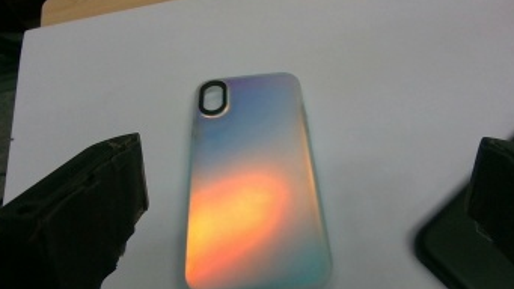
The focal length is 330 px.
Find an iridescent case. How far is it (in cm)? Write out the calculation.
Location: (253, 188)
Endpoints: (188, 195), (314, 180)
Size in the image = √((314 − 188)² + (195 − 180)²) = 127 px
Real size ≈ 7.3 cm
Distance = focal length × real size ÷ size in the image = 330 × 7.3 ÷ 127 = 19.0 cm
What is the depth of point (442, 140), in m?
0.215
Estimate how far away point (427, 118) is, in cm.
22.6
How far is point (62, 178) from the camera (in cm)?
6.6
